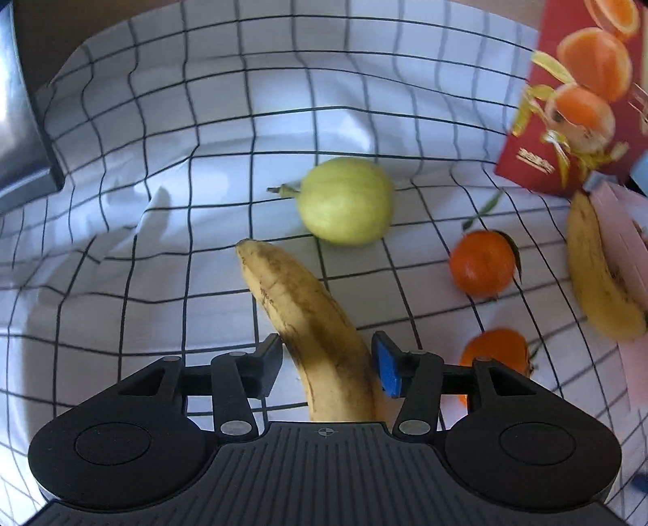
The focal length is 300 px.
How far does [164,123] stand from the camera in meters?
0.198

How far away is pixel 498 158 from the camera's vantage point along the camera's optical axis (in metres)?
0.257

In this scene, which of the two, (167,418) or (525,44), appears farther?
(525,44)

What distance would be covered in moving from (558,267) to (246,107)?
28.8cm

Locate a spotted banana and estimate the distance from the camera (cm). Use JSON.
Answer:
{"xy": [312, 324], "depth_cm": 12.6}

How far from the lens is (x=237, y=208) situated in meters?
0.214

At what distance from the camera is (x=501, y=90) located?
25.4cm

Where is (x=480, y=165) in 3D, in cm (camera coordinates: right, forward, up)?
(15.9, 26.8, 10.3)

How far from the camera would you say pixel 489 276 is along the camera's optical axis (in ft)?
0.551

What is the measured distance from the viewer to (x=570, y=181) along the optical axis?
232mm

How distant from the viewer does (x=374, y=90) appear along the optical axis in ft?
0.712

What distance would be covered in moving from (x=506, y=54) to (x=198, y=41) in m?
0.306

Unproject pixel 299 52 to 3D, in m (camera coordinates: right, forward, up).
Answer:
(-0.023, 0.215, 0.186)

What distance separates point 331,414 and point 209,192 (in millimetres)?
171

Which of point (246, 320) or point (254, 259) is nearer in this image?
point (254, 259)

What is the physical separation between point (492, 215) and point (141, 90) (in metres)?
0.314

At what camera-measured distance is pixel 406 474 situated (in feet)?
0.148

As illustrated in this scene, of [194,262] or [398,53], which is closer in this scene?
[194,262]
